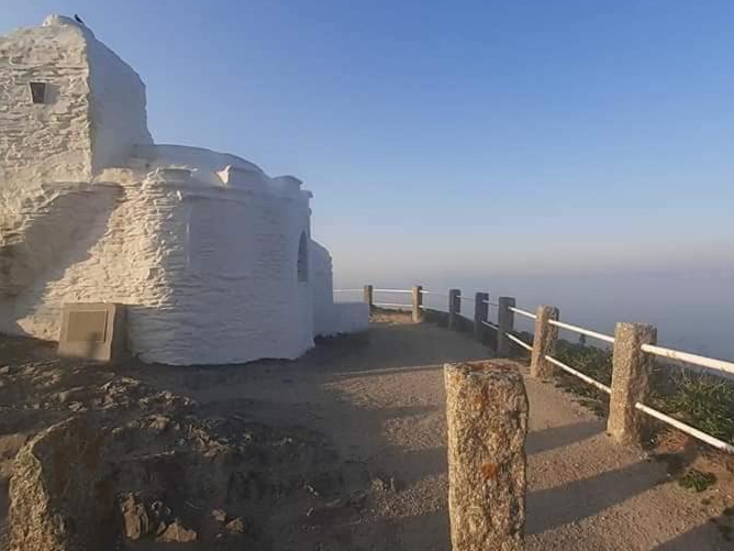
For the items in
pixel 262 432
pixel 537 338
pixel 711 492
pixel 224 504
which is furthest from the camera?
pixel 537 338

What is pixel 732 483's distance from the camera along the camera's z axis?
146 inches

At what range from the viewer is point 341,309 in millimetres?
13058

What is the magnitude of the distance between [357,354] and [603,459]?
259 inches

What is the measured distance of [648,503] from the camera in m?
3.84

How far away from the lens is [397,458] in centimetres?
526

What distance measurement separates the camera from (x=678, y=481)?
13.1 feet

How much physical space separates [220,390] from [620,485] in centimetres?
585

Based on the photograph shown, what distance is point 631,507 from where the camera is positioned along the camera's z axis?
12.6 feet

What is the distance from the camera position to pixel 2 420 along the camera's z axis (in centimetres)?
598

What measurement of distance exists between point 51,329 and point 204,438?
5.50m

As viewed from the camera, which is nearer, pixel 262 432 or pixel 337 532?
pixel 337 532

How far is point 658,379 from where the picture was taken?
19.9ft

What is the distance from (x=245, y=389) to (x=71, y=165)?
5254 millimetres

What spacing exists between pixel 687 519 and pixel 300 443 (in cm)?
365

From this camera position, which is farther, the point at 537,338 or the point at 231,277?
the point at 231,277

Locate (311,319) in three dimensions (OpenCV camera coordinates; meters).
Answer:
(-1.22, 1.01, 11.61)

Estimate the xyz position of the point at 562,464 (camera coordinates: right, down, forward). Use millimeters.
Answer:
(1913, 1849, 4682)

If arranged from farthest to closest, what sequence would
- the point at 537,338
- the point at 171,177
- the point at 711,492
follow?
the point at 171,177 > the point at 537,338 > the point at 711,492

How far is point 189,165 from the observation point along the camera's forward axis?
9847mm

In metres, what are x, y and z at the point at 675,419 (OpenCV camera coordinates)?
(2.93, 1.37, 4.43)

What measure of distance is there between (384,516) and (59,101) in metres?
9.34

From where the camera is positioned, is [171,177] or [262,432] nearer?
[262,432]
